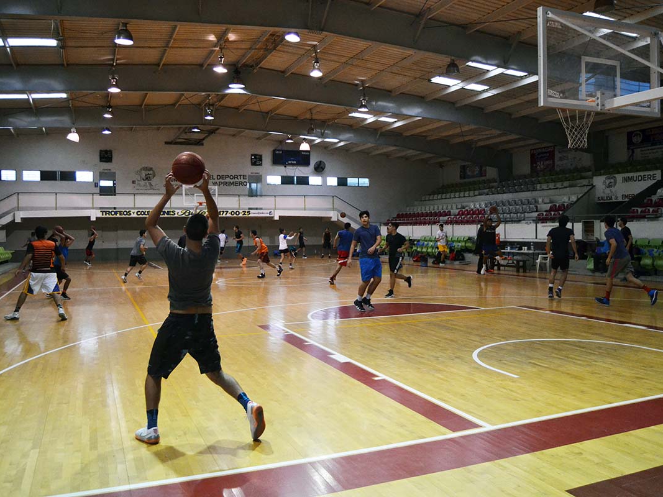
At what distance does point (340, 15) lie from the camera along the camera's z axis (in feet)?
43.9

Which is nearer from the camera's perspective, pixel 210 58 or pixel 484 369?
pixel 484 369

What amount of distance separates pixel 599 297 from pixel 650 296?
1152 millimetres

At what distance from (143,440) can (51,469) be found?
2.05ft

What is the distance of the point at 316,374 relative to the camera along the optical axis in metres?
5.90

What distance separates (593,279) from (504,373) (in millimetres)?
11724

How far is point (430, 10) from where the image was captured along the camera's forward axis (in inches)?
531

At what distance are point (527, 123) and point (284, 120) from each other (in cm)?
1110

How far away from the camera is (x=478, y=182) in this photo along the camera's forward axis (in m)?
33.5

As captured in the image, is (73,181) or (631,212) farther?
(73,181)

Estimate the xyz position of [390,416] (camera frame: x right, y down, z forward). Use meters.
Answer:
(0.49, 1.39, 4.52)

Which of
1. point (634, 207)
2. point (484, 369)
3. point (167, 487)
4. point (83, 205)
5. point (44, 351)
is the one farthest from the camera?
point (83, 205)

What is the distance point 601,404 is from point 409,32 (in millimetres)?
11684

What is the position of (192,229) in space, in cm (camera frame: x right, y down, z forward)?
(-102, -14, 399)

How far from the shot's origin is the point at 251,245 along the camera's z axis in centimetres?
3250

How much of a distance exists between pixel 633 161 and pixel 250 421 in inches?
997

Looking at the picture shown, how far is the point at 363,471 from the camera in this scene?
11.4ft

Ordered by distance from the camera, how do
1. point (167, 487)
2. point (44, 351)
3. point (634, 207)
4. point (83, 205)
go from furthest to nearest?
point (83, 205), point (634, 207), point (44, 351), point (167, 487)

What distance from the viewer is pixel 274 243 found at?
32.9 m

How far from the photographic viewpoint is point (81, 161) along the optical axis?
28.5m

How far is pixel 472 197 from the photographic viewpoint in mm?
30012

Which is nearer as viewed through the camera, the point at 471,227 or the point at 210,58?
the point at 210,58

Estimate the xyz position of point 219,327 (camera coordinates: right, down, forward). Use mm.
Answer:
(-1815, 1268, 8798)
